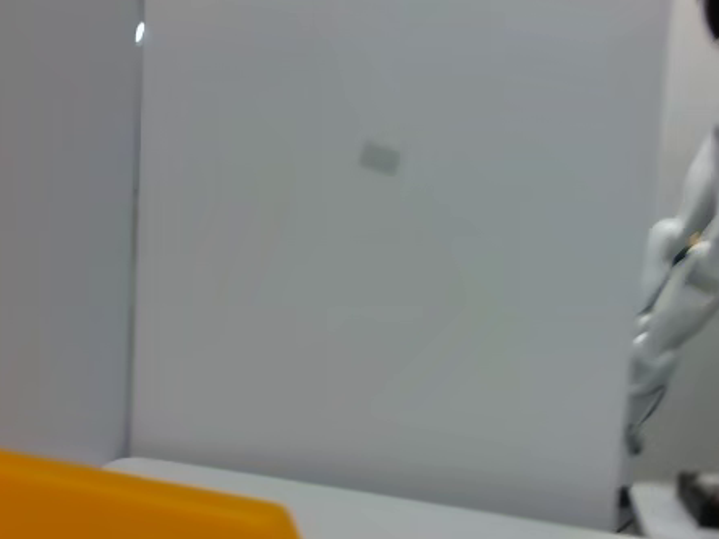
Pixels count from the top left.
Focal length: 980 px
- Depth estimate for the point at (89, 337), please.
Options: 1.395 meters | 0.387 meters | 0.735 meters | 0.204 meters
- 0.735 meters
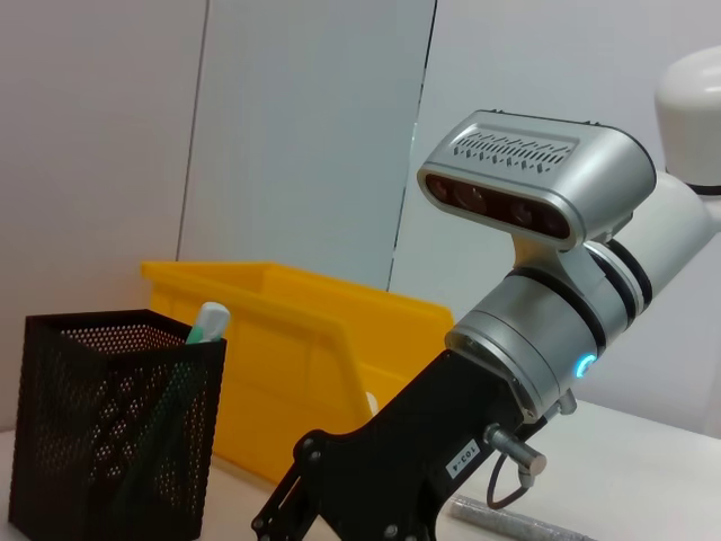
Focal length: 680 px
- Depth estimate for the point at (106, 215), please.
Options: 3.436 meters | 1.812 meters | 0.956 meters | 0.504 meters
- 0.504 meters
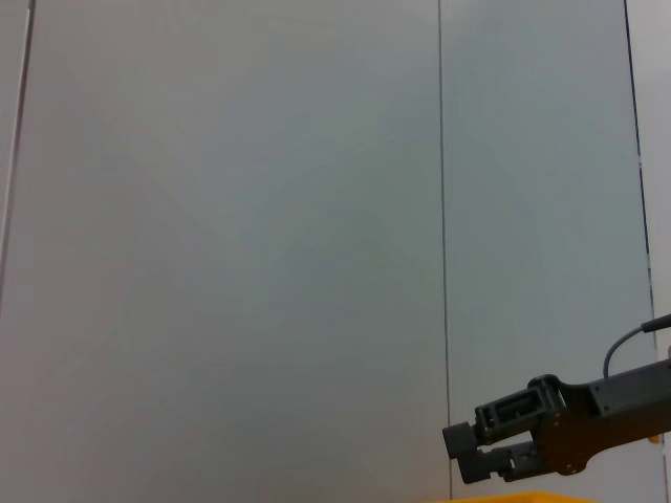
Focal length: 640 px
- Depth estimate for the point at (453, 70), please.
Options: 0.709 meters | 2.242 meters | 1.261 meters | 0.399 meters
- 0.709 meters
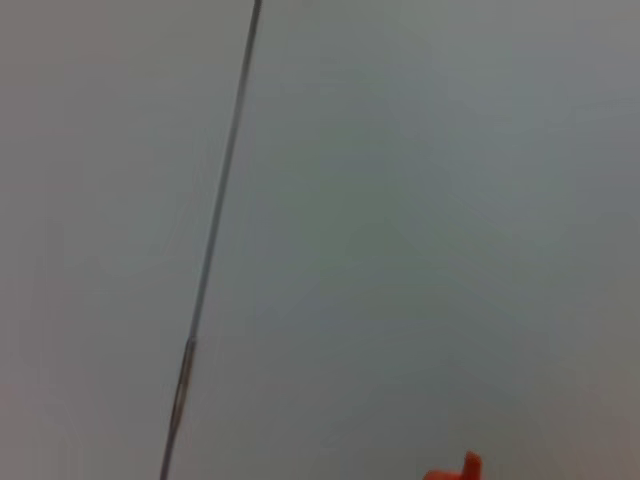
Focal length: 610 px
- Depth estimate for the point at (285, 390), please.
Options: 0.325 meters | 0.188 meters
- 0.325 meters
